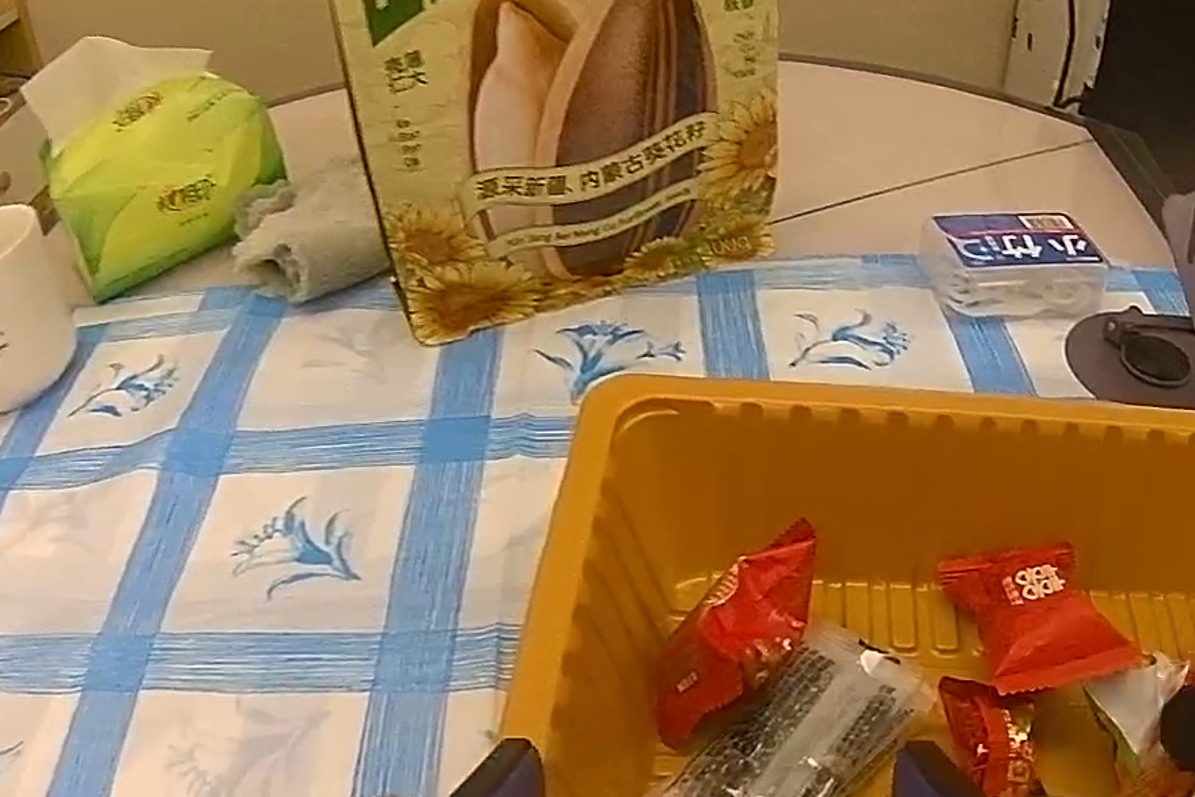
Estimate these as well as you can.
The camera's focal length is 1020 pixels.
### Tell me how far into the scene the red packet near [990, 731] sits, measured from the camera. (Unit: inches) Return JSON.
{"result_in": 11.2}

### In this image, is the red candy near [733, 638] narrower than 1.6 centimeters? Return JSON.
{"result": false}

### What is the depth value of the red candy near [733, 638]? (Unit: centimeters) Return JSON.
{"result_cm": 29.1}

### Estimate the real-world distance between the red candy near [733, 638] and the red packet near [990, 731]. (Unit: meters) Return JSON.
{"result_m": 0.080}

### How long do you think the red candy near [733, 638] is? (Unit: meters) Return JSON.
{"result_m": 0.072}

